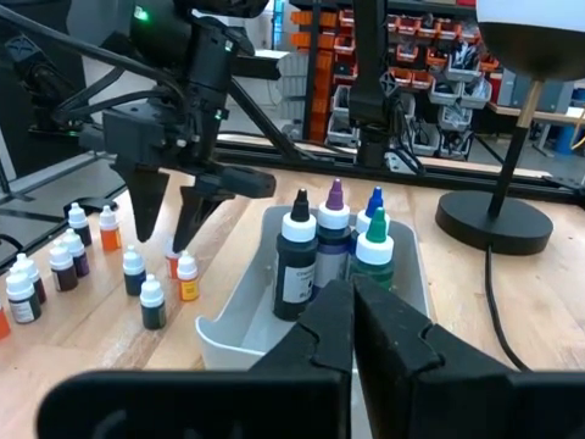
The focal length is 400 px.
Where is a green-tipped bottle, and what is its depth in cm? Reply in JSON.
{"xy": [372, 264], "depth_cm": 29.2}
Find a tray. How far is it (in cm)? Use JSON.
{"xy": [244, 333], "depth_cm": 32.8}
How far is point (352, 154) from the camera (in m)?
0.786
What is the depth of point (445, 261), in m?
0.472
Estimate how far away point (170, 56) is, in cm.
30.9
